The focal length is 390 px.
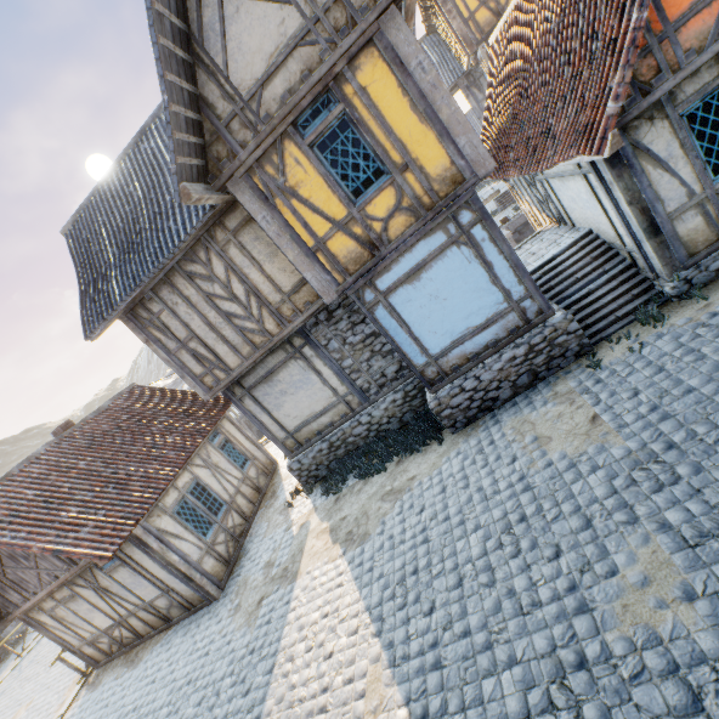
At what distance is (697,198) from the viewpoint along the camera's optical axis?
6.73 m

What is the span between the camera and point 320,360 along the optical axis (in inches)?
407

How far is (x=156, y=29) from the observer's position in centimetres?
573

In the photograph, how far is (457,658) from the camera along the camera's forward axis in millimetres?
4863

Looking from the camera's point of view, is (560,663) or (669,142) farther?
(669,142)

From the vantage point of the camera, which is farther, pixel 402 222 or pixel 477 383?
pixel 477 383

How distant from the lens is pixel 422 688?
16.0 feet

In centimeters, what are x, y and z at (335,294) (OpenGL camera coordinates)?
(-50, 135, -814)

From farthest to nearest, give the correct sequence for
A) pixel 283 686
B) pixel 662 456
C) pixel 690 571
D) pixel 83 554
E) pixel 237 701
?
pixel 83 554 > pixel 237 701 > pixel 283 686 > pixel 662 456 > pixel 690 571

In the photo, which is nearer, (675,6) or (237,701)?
(675,6)

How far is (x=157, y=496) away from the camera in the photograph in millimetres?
10311

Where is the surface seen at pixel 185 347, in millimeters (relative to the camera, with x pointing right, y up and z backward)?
(-4416, 280, -9815)

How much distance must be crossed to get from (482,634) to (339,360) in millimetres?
6776

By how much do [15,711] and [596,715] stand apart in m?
20.3

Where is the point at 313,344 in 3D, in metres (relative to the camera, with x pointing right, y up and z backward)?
(-1.19, 0.38, -10.14)

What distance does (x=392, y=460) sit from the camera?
9583mm

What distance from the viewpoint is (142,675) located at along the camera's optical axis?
31.9 feet

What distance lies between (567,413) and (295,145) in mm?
6881

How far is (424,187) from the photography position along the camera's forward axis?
7239 mm

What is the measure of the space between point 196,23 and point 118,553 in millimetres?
11523

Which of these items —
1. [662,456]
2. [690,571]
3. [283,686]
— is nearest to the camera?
[690,571]

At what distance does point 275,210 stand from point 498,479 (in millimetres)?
6475

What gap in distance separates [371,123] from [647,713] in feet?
27.7
